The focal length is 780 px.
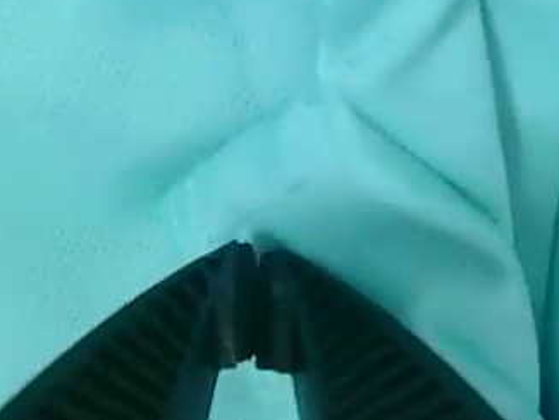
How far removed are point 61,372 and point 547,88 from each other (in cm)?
8.0

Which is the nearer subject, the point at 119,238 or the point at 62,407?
the point at 62,407

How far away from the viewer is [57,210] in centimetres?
13.9

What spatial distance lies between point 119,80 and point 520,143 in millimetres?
64

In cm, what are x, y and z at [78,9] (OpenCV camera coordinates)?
(-3.1, -3.1, 12.0)

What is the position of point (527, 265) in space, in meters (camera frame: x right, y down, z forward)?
(0.041, 0.009, 0.131)

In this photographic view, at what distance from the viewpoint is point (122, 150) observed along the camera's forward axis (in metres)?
0.131

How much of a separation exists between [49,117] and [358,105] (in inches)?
2.03

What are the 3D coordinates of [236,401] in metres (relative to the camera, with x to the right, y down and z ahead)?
(-0.008, 0.036, 0.150)

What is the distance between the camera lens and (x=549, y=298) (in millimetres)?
133

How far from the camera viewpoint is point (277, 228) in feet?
0.427

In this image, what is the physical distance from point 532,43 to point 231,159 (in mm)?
51

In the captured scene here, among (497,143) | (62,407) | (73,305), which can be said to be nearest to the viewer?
(62,407)

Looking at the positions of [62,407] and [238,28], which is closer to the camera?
[62,407]

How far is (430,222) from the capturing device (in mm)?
124

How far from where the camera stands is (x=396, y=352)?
10.6 cm

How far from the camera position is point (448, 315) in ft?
0.427

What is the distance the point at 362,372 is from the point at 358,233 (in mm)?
29

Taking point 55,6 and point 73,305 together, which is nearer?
point 55,6

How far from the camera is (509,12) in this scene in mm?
112

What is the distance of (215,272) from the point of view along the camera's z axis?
0.123 m

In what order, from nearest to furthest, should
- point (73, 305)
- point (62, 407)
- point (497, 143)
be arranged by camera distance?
point (62, 407) → point (497, 143) → point (73, 305)

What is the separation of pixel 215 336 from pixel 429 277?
0.118 ft
